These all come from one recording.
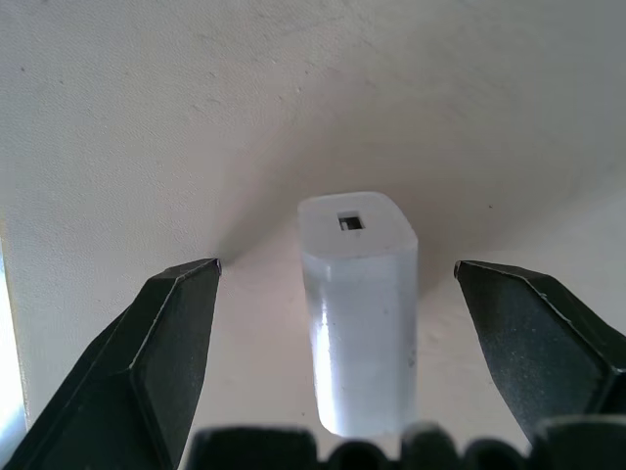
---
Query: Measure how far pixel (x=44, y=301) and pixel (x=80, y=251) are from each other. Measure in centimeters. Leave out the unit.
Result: 2.2
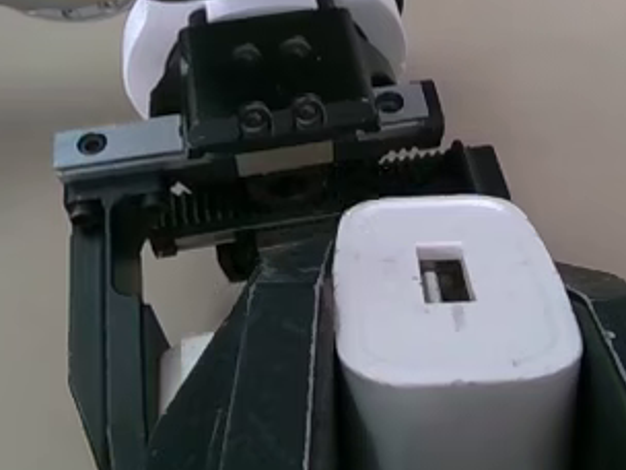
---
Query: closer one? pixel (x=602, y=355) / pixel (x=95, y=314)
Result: pixel (x=602, y=355)
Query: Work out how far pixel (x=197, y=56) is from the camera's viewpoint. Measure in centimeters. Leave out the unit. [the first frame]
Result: 8.9
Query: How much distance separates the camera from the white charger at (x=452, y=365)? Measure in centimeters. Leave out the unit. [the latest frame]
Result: 6.9
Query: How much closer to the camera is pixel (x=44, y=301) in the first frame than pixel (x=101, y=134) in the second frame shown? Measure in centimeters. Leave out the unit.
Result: 4.7
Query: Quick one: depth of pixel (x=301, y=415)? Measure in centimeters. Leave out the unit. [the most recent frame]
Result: 6.2
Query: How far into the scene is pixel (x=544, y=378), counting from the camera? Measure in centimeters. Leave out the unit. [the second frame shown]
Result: 6.8
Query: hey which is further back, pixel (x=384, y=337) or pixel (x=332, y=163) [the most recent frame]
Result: pixel (x=332, y=163)
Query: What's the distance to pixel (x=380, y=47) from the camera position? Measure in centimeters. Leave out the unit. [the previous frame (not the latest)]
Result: 8.8
